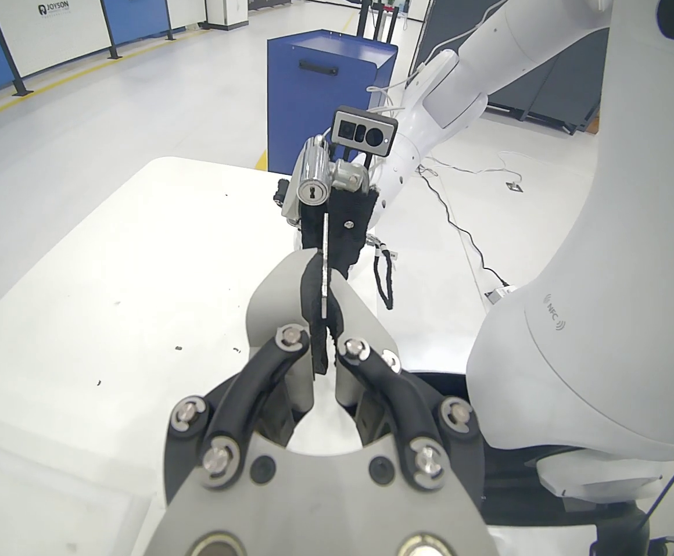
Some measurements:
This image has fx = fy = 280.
range to the spot at (235, 436) ... 6.2 cm
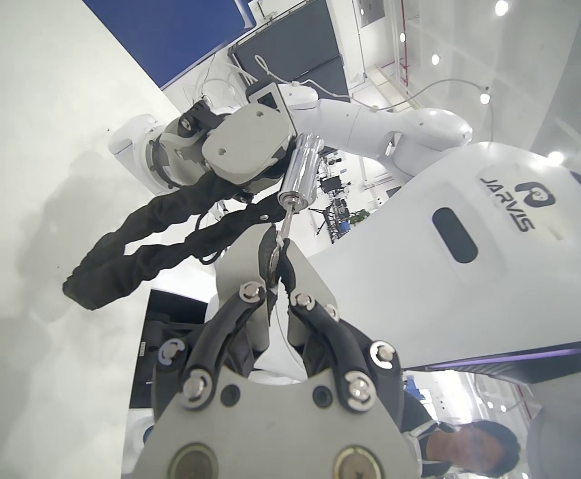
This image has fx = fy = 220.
range to the chrome cylinder lock seen at (301, 174) ... 12.1 cm
